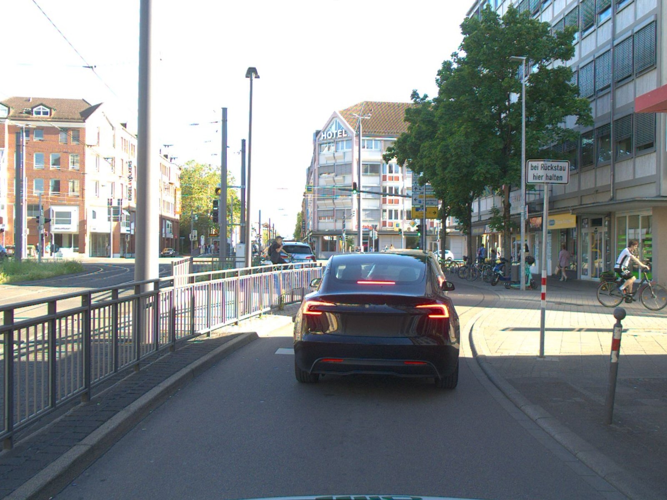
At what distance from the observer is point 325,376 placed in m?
7.52

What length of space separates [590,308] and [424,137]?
61.7 feet

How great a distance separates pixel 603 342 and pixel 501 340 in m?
1.63

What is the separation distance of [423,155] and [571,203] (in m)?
7.86

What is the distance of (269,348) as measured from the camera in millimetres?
9958

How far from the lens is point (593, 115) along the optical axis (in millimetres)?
31606

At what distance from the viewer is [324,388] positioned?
7.06m

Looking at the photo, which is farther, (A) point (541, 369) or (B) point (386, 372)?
(A) point (541, 369)

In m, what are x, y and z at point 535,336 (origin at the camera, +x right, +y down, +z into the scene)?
(3.50, 1.43, 11.65)

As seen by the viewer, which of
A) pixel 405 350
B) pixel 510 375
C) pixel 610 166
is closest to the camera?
pixel 405 350

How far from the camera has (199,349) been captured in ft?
29.7

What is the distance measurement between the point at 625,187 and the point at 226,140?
16.8 meters

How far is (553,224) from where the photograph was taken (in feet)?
106

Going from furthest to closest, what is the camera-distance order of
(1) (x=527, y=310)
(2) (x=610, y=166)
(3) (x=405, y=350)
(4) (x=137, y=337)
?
(2) (x=610, y=166) → (1) (x=527, y=310) → (4) (x=137, y=337) → (3) (x=405, y=350)

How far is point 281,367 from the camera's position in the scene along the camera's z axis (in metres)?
8.62

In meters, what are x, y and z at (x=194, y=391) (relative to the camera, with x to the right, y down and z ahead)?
(-1.46, 1.42, 7.08)

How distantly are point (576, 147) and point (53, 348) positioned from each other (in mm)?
31826

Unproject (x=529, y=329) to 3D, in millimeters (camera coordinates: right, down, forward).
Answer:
(3685, 1428, 12687)

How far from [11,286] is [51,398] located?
18.9 m

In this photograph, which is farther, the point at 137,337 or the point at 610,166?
the point at 610,166

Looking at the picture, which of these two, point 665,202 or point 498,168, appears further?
point 498,168

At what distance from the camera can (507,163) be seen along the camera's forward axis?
2900cm

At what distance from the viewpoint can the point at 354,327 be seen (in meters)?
6.83
